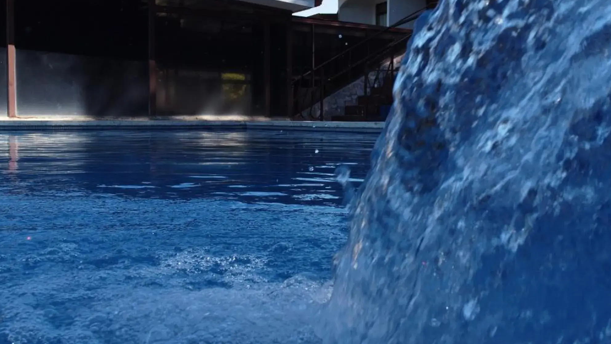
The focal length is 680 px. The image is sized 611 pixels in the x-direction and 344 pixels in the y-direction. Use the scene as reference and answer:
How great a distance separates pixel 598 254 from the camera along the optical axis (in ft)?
6.85

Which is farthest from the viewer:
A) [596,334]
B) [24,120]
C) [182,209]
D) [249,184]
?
[24,120]

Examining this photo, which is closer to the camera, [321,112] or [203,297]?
[203,297]

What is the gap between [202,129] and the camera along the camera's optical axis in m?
14.4

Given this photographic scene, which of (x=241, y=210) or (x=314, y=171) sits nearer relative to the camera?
(x=241, y=210)

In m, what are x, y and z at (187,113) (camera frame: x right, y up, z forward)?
(-2.88, 1.44, 16.86)

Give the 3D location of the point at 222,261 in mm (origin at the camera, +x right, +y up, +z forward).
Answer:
(-325, -349, 2710)

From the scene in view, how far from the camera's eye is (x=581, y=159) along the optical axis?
76.7 inches

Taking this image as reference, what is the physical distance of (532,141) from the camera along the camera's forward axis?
1.88 m

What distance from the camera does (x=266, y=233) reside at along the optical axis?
10.6 ft

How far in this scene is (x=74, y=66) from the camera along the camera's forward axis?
1500 cm

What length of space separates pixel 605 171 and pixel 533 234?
296mm

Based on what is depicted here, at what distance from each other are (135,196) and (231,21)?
13.5 meters

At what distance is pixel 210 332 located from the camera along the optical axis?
1.88m

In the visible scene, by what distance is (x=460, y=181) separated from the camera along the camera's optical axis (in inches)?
74.4

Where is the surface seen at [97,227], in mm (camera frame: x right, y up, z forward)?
(-985, -262, 3308)

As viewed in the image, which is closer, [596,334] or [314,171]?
[596,334]

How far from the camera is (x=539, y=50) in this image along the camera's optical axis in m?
1.86

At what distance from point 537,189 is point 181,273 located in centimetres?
130

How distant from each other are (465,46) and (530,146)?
354mm

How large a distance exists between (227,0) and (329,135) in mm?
6306

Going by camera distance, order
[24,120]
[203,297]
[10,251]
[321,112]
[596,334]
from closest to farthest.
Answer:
[596,334] → [203,297] → [10,251] → [24,120] → [321,112]

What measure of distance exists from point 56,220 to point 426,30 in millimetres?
2216
